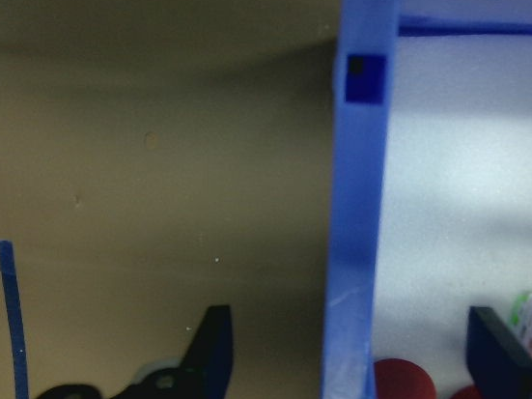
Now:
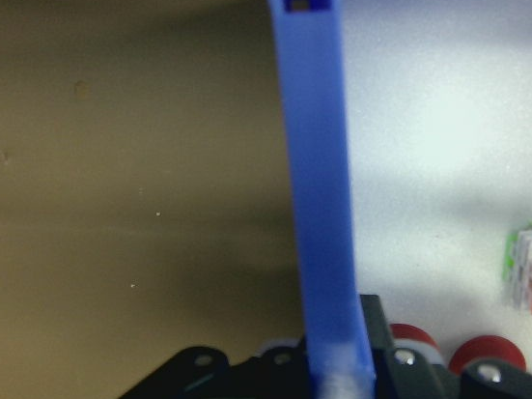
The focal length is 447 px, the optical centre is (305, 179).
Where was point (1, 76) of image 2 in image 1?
[77, 126]
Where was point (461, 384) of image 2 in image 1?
on the gripper
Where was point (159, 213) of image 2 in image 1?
[218, 258]
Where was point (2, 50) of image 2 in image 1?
[80, 102]
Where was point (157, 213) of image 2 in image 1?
[216, 259]
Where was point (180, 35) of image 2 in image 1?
[245, 89]
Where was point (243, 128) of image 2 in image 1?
[303, 178]
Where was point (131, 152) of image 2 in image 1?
[194, 198]
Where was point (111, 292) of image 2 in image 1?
[167, 332]
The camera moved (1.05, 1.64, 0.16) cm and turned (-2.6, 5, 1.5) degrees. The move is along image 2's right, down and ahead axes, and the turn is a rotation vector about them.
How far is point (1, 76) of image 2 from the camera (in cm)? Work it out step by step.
In image 1: (77, 126)
Lens distortion: small
Corrected for the turn = (77, 126) rotated by (2.6, -5, -1.5) degrees = (22, 109)
Parallax in y = 109 - 76 = 33 px
Pixels from centre = 109 - 179 = -70 px
Depth = (focal length * move down - pixels from centre * move ahead) / parallax = (447 * 1.64 - (-70) * 0.16) / 33 = (733.08 - (-11.2)) / 33 = 744.28 / 33 = 22.6 cm
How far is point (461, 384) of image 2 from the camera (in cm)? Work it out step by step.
In image 1: it moves with the camera, so can't triangulate
Depth by eye ≈ 10.2 cm
